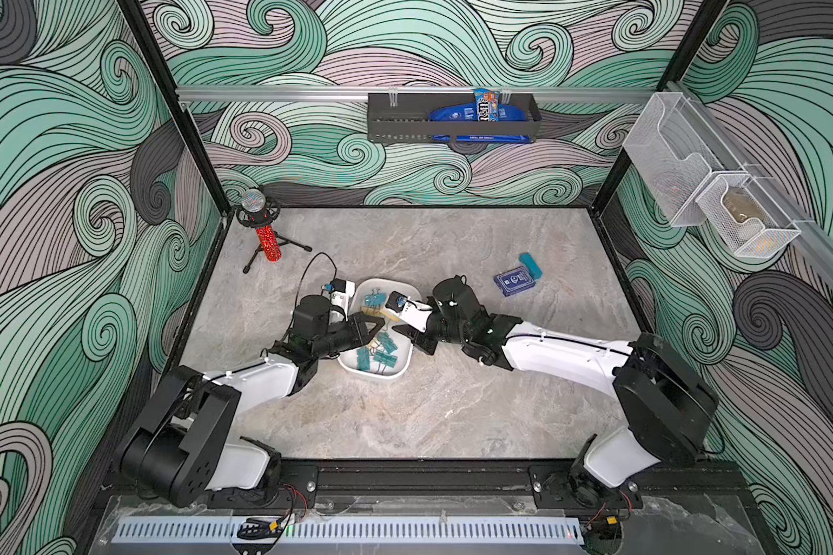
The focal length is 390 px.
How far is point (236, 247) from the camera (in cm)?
113.6
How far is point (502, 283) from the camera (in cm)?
103.9
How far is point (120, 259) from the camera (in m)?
0.810
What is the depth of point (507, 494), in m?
0.745
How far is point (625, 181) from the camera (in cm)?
115.4
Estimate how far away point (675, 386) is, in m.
0.481
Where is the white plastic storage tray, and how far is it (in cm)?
(389, 354), 92.0 cm
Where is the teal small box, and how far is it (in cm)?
(534, 270), 106.8 cm
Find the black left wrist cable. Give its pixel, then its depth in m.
(298, 295), 0.693 m
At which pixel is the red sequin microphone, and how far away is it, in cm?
(257, 211), 87.7 cm
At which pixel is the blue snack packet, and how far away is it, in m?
(487, 100), 0.921 m
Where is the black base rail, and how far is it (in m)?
(289, 483), 0.749 m
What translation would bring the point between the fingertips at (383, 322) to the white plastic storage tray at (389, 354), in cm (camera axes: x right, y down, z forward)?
1.3, 8.4, 5.2
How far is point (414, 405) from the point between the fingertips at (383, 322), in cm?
18.9
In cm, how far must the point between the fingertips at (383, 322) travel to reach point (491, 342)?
30.1
